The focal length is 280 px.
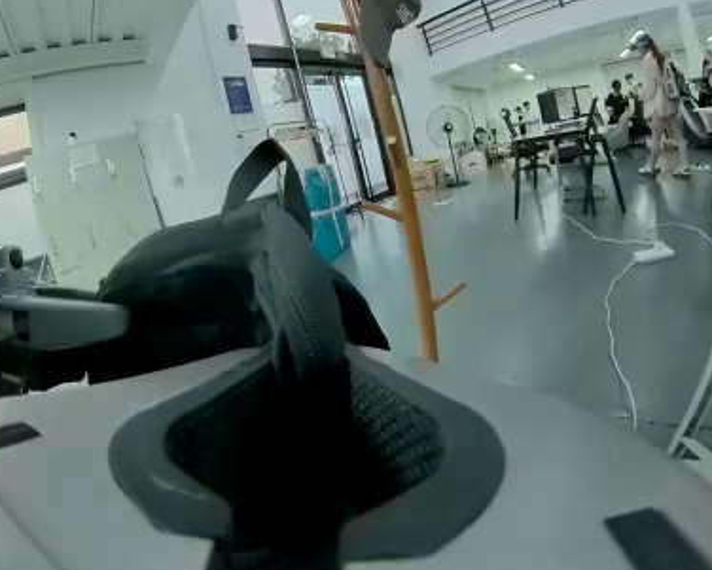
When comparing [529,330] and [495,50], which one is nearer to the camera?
[529,330]

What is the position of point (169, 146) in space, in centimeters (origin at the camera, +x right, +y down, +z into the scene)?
(-157.1, -110.5, 188.9)

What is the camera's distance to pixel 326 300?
0.106m

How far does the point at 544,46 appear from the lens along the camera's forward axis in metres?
3.677

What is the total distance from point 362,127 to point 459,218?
2592mm

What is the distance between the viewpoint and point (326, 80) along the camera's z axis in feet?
12.204

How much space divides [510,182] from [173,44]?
4.585 meters

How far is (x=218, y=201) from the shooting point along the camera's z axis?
2.332 m

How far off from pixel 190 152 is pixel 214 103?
796 millimetres

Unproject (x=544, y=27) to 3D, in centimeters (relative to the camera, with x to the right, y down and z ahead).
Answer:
(364.8, -421.9, 340.9)

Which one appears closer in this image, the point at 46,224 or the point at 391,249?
the point at 46,224

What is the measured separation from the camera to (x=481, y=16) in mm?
3887

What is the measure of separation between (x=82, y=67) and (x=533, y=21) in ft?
22.294

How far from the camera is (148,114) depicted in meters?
1.909

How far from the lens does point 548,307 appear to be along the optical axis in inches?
54.62

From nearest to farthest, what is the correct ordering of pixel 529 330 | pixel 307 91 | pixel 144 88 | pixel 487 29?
pixel 529 330
pixel 144 88
pixel 307 91
pixel 487 29

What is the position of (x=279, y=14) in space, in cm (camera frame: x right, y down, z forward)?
(-100.7, -387.2, 284.0)

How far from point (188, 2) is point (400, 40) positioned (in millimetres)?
4956

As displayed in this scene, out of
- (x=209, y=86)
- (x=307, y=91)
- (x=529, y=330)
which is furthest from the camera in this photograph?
(x=307, y=91)

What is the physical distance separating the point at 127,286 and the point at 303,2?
540.8 cm

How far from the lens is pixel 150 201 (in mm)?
1872

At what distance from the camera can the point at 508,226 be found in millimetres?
2491
